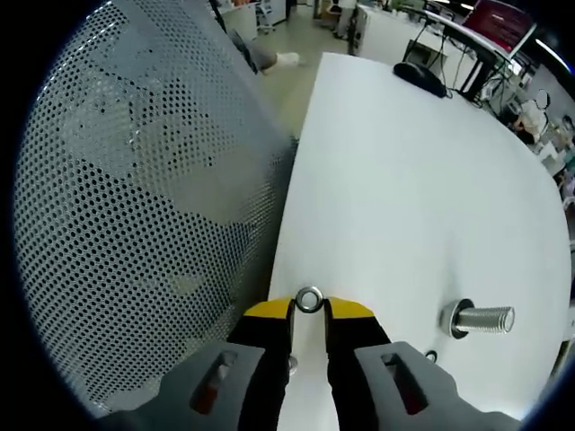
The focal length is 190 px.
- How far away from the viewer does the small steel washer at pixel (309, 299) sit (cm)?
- It's about 12.2 cm away.
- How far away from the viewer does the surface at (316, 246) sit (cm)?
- It's about 13.8 cm away.
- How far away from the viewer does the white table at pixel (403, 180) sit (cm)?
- It's about 16.0 cm away.
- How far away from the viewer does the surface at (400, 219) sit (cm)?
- It's about 14.5 cm away.
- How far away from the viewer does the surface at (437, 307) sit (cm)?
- It's about 11.6 cm away.
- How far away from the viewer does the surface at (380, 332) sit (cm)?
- It's about 6.7 cm away.
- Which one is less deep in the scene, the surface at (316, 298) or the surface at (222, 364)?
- That's the surface at (222, 364).
